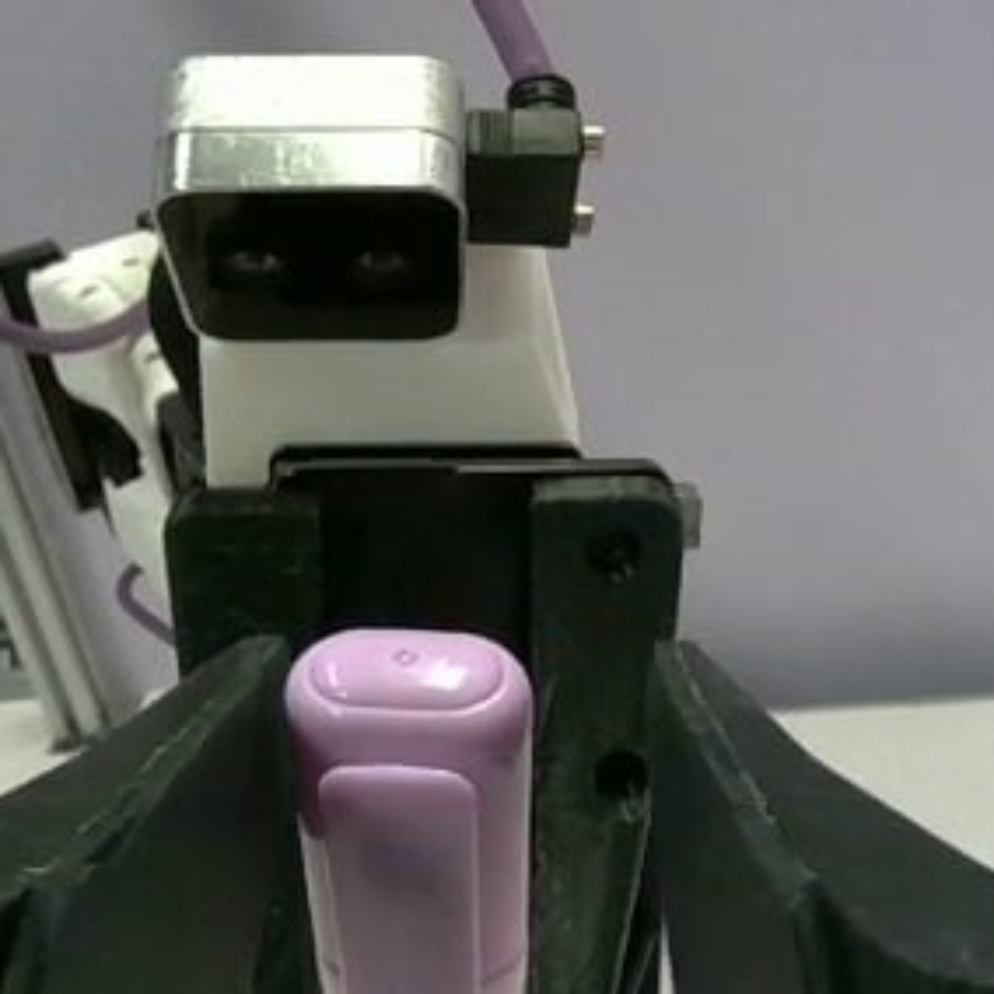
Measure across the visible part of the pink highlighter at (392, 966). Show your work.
Physical size ≈ 2.1 cm
Endpoints: (320, 966), (523, 966)
Size in the image = 523 − 320 = 203 px
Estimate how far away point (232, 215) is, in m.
0.183
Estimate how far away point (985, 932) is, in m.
0.072
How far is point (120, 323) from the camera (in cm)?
47.2
